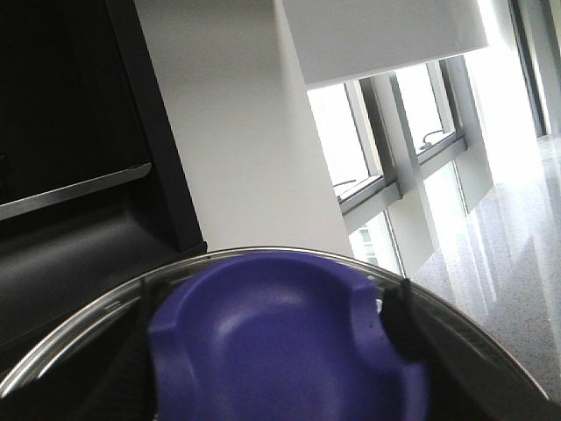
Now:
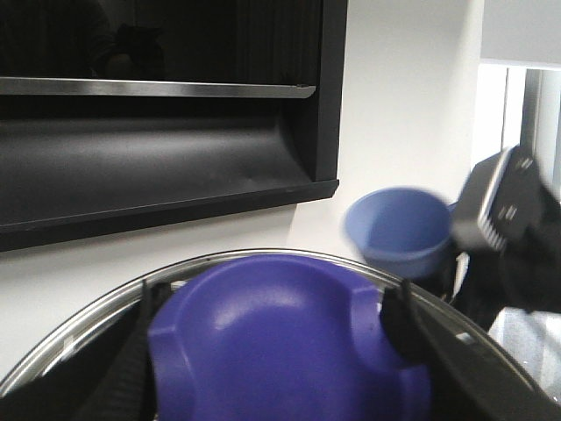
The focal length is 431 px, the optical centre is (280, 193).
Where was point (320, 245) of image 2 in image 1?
hidden
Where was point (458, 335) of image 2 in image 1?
on the gripper
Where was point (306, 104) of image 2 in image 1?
[147, 182]
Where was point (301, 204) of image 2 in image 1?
hidden
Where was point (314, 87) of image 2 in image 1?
[148, 164]
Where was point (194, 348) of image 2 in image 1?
moved
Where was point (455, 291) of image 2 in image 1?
hidden
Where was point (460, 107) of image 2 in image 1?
[302, 134]
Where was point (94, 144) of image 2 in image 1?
out of view
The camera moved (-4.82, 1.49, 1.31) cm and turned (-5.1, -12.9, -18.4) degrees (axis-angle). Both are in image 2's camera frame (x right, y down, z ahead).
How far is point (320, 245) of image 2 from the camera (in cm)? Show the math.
In image 1: hidden, so can't triangulate
Depth by eye ≈ 59.8 cm
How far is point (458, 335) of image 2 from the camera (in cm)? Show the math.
In image 1: it moves with the camera, so can't triangulate
Depth by eye ≈ 8.7 cm
